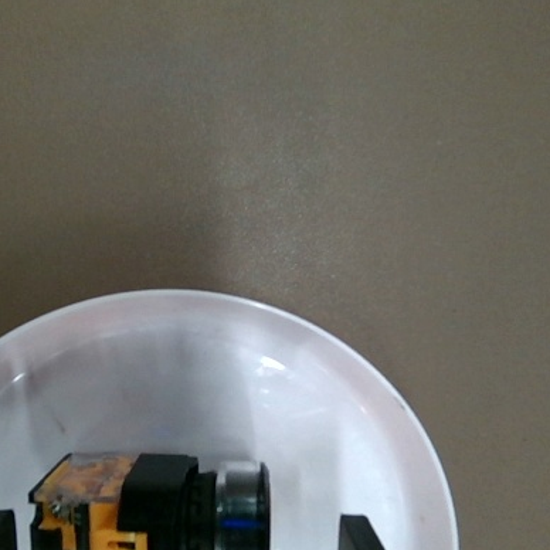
**Which of the image's two halves, right or left, should you print if you want the switch @ x=152, y=522 in the print?**
left

**To get the pink plate @ x=160, y=370 out of the picture by the longest sideways route, do I slide it right or left?**
right

